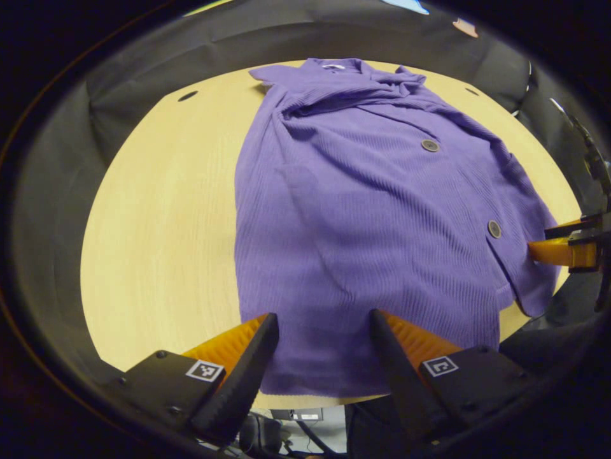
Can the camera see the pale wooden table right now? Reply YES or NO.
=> YES
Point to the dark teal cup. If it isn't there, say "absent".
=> absent
